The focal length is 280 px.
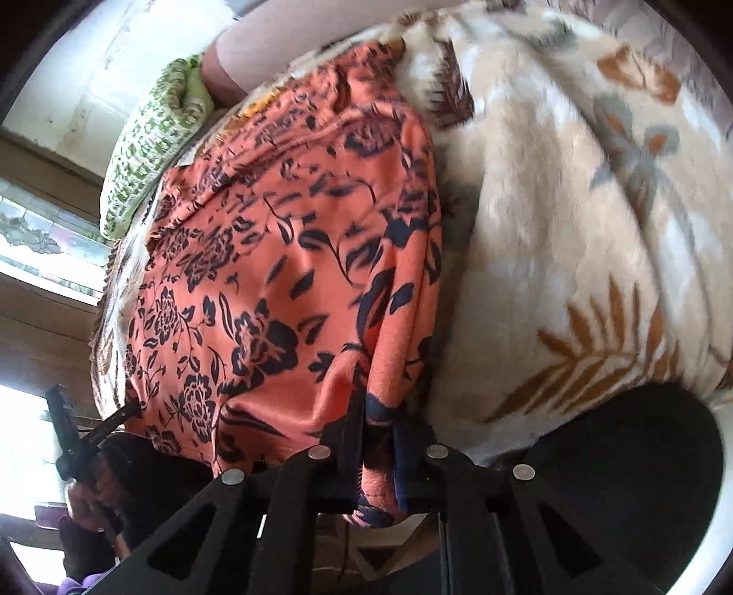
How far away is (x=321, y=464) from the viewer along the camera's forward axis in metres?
0.073

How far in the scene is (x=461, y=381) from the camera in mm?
137

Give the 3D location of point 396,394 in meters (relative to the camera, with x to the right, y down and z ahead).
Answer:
(0.010, 0.027, 0.103)

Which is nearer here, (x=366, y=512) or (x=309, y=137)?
(x=366, y=512)

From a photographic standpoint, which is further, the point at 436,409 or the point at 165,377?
the point at 165,377

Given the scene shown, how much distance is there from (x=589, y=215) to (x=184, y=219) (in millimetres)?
459

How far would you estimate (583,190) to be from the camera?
10.9cm

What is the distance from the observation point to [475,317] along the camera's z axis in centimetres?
13.5

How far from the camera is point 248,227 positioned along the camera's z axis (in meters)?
0.232

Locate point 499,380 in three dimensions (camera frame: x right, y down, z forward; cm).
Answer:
(6.5, 3.0, 13.1)

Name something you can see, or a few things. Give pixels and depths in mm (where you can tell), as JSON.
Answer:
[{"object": "window", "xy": [42, 238]}, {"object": "blanket", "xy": [573, 229], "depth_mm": 115}]

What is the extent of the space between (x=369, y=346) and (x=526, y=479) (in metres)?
0.087

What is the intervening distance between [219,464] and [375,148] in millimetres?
264

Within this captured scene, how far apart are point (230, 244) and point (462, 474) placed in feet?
0.868

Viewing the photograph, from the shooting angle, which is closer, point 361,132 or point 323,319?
point 323,319

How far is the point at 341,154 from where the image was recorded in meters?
0.212

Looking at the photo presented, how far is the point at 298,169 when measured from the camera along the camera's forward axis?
0.233 metres

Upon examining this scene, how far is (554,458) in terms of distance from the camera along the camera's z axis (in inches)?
4.73
